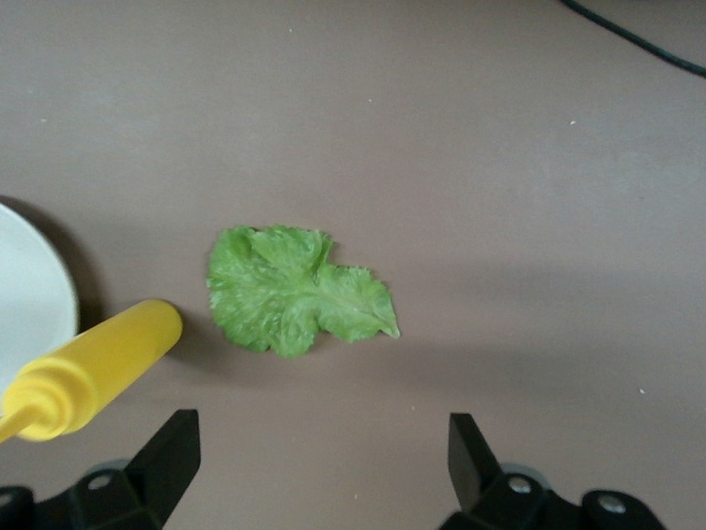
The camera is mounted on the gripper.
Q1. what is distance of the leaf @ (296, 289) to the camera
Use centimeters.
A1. Measured from the camera, the leaf @ (296, 289) is 35.5 cm away.

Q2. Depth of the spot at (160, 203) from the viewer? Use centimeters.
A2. The estimated depth of the spot at (160, 203) from the camera is 35.7 cm.

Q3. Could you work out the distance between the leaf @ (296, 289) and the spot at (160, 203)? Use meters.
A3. The spot at (160, 203) lies at a distance from the leaf @ (296, 289) of about 0.136 m.

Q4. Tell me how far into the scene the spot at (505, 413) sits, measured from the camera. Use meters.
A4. In this image, the depth of the spot at (505, 413) is roughly 0.391 m.

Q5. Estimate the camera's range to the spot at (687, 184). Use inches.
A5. In camera coordinates, the spot at (687, 184) has a depth of 14.0 in.

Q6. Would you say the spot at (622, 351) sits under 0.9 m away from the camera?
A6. yes

